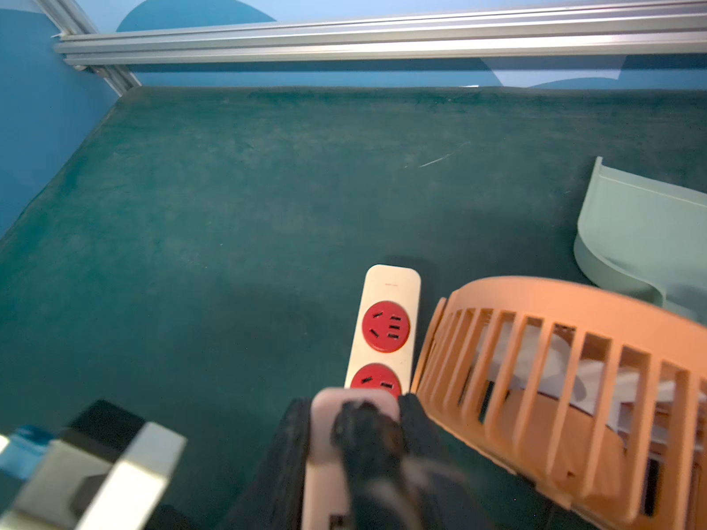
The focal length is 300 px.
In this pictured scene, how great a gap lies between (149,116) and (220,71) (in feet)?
0.484

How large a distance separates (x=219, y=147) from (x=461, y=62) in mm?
341

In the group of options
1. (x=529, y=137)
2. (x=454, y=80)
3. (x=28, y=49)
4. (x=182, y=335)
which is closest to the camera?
(x=182, y=335)

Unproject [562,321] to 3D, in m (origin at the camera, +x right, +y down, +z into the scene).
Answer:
(0.083, 0.021, 0.123)

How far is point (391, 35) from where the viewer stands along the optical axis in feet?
1.144

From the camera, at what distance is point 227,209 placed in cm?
36.4

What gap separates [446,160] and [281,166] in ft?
0.672

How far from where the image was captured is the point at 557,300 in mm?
124

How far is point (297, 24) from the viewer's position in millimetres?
384

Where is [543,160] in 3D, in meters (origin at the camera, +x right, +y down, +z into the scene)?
(0.200, -0.103, 0.321)

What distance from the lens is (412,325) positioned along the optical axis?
0.256 metres

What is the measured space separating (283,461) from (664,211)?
368 millimetres

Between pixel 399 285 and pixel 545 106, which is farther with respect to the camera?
pixel 545 106

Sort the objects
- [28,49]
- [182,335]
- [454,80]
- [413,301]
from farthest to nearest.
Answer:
[28,49], [454,80], [182,335], [413,301]

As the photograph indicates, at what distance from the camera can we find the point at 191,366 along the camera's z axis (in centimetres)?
27.9

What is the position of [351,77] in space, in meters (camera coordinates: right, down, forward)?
(-0.004, -0.251, 0.419)

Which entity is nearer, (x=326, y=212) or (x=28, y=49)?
(x=326, y=212)

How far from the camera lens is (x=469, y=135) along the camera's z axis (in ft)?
1.156

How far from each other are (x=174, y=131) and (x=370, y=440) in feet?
1.765

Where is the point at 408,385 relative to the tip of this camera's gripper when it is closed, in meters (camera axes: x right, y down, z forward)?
(0.041, 0.038, 0.139)

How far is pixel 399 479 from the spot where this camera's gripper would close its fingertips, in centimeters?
3.0

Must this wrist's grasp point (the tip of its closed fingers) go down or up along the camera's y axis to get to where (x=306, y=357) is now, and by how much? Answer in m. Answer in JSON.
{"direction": "down", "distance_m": 0.028}

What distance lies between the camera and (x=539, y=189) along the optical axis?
0.306 m

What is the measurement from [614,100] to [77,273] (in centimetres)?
66.4

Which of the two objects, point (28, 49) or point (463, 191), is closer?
point (463, 191)

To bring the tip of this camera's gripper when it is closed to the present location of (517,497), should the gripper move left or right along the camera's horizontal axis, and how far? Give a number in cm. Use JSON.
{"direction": "right", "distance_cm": 10.7}

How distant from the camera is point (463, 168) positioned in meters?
0.333
